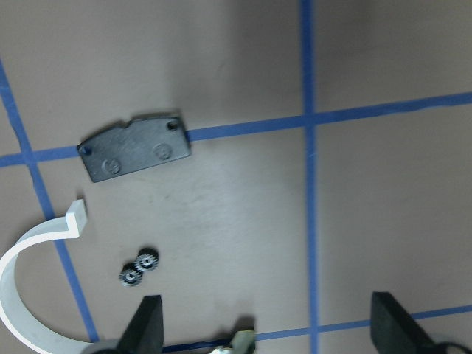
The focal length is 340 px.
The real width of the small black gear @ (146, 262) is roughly 0.8 in.
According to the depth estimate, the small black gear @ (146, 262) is 13.1 in from the camera.
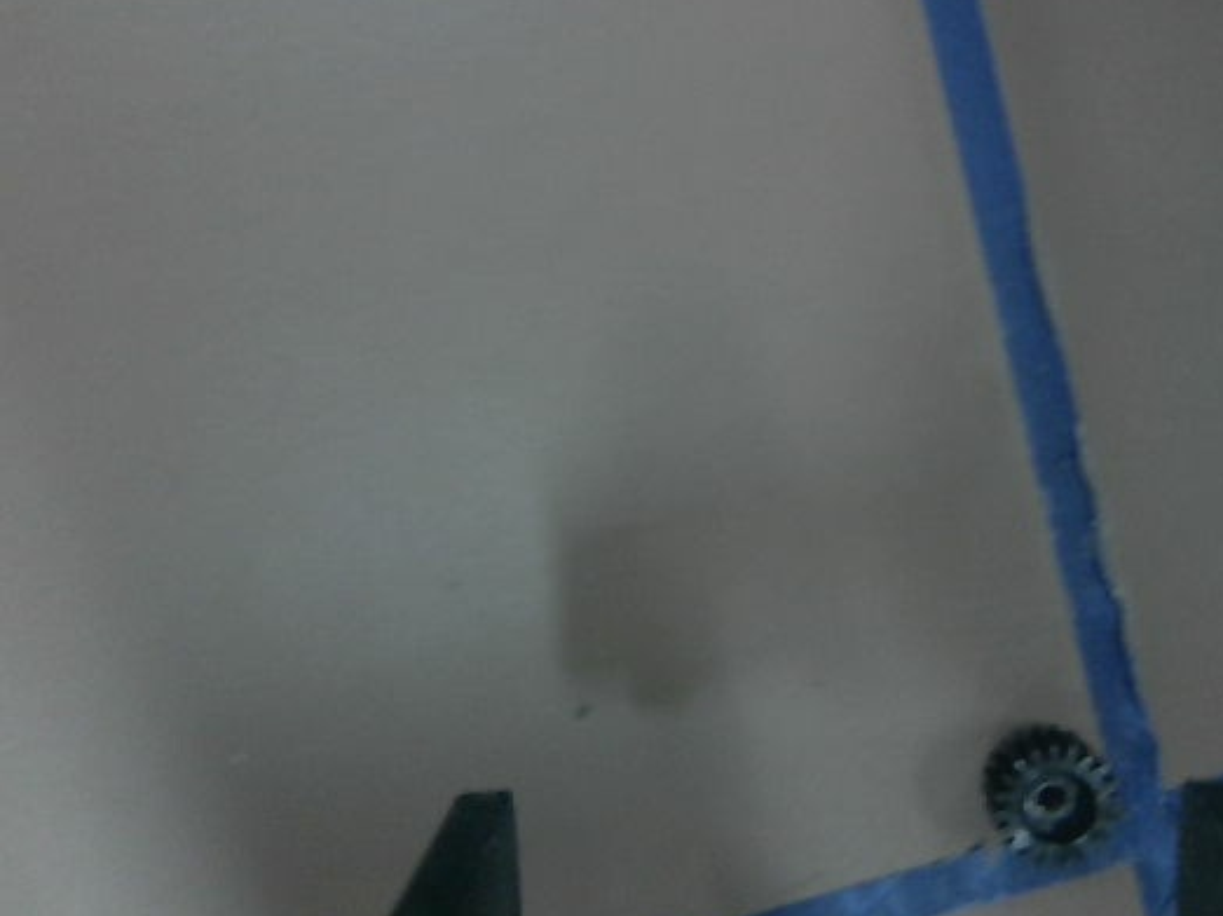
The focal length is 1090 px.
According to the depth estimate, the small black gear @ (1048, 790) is 7.6 in from the camera.
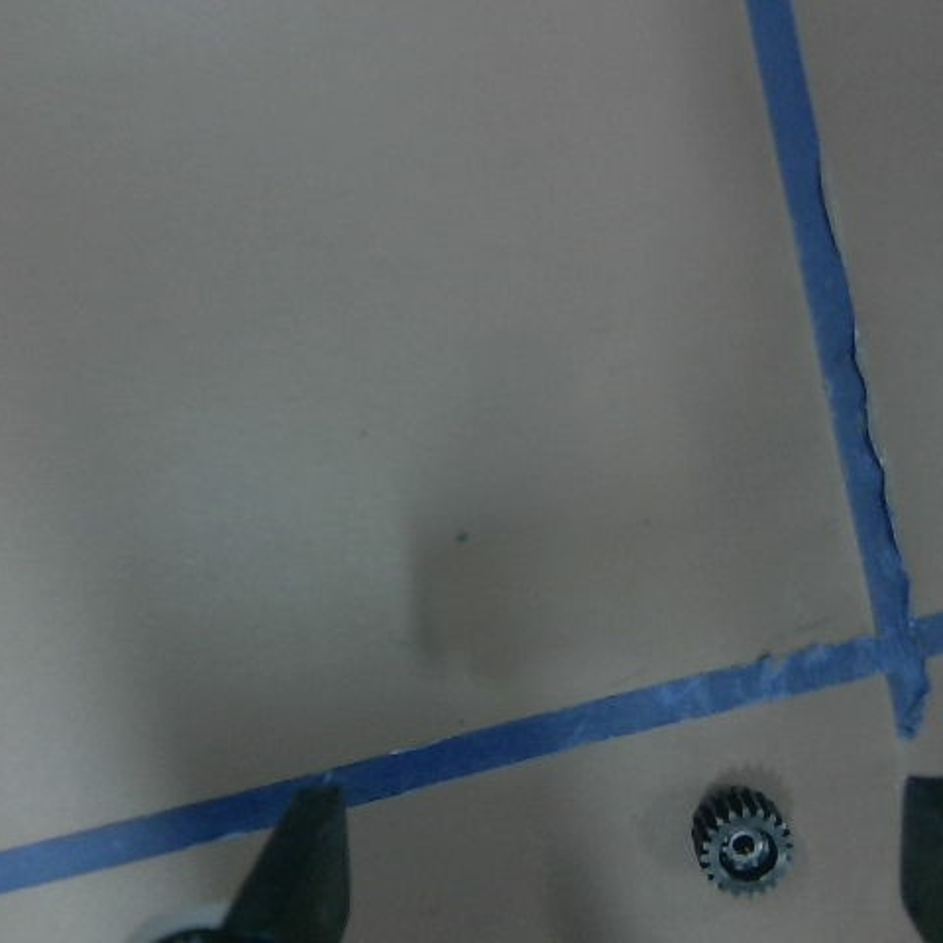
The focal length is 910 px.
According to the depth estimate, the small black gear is 8.4 in from the camera.
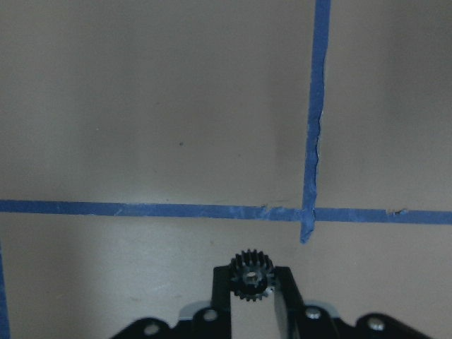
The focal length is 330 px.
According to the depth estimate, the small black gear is 5.9 in from the camera.
